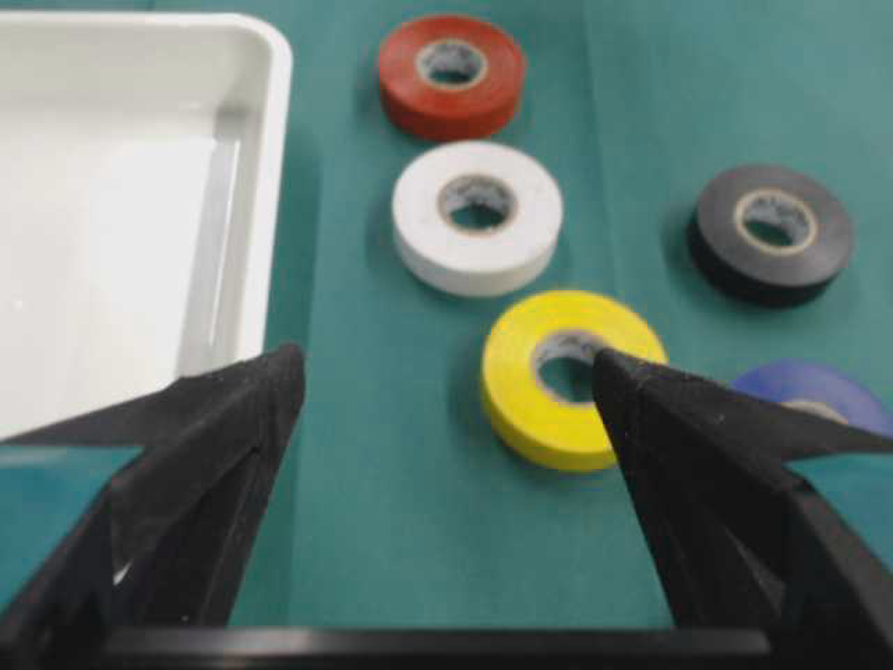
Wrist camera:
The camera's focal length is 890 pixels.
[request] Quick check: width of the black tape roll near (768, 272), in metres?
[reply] 0.068m.
